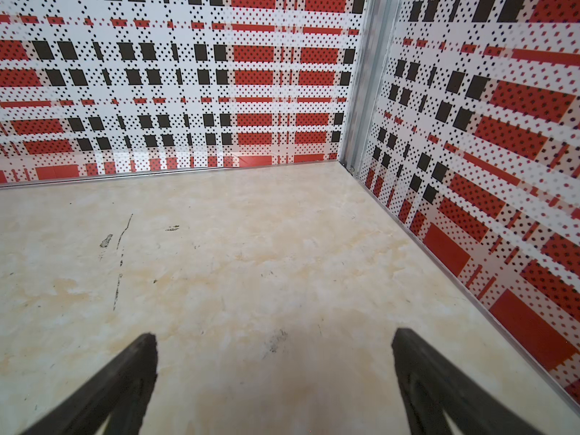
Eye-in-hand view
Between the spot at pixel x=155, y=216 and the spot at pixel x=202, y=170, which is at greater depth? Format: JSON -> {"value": "spot at pixel x=202, y=170"}
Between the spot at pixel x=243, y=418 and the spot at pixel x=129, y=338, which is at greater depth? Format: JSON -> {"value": "spot at pixel x=129, y=338"}
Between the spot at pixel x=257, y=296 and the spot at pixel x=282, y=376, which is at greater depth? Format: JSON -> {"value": "spot at pixel x=257, y=296"}
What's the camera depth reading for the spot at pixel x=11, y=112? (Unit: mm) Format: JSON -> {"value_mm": 352}
